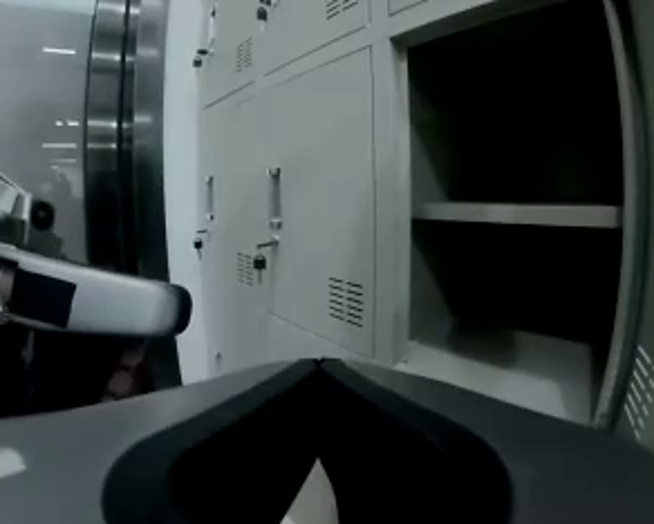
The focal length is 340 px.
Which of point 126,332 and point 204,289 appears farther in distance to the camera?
point 204,289

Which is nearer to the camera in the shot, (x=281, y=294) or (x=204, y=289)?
(x=281, y=294)

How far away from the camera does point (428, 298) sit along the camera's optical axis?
0.479 metres

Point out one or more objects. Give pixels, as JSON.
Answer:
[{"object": "dark glass door", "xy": [16, 21]}]

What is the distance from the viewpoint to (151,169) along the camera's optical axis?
75.1cm

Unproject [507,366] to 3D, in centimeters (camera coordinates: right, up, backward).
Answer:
(23.6, -14.3, -41.6)

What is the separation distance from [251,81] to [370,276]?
17.65 inches

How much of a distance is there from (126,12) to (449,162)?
1.003 m

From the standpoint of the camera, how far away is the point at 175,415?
0.236 ft

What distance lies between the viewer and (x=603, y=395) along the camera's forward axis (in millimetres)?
254

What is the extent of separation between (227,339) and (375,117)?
0.625 meters

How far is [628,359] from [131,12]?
1.254 meters

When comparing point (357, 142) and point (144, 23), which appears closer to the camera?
point (357, 142)

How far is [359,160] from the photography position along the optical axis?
0.422 metres

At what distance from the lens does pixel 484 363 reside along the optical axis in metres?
0.427

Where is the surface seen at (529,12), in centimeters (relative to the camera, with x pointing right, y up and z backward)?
(21.1, 24.9, -25.7)

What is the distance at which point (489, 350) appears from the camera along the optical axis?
46.2 centimetres

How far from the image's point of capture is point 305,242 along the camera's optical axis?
1.735 feet
